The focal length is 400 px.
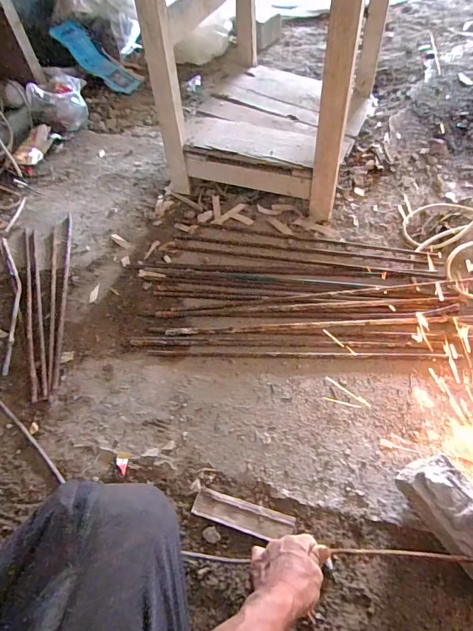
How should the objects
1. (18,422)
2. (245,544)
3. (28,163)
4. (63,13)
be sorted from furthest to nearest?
1. (63,13)
2. (28,163)
3. (18,422)
4. (245,544)

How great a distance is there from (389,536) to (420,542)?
56mm

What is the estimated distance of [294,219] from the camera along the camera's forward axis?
104.4 centimetres

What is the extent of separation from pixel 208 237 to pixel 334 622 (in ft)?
2.69

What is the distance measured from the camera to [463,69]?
1.44 m

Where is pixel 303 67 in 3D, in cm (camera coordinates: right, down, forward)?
(27.3, -100.6, 161.2)

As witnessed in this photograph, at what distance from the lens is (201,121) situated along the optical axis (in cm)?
108.9

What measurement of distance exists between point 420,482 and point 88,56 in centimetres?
178.7

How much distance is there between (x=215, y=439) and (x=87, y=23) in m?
1.71

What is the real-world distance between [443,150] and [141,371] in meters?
1.06

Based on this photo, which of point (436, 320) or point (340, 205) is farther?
point (340, 205)

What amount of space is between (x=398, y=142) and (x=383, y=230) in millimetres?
395

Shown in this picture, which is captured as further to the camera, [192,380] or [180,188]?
[180,188]

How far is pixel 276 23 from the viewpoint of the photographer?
175.2 cm

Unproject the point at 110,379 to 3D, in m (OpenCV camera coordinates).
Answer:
(-0.257, 0.130, 0.811)

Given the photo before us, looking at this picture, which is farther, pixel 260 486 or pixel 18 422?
pixel 18 422

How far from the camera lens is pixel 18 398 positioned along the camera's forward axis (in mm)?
790

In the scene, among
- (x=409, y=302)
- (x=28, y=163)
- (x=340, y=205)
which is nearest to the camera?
(x=409, y=302)

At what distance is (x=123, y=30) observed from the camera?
5.479ft

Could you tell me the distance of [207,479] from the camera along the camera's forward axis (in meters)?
0.67

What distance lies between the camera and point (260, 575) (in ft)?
1.65

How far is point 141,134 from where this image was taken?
137.2 centimetres

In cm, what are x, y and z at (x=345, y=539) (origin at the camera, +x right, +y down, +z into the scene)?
(16.5, 33.9, 60.2)
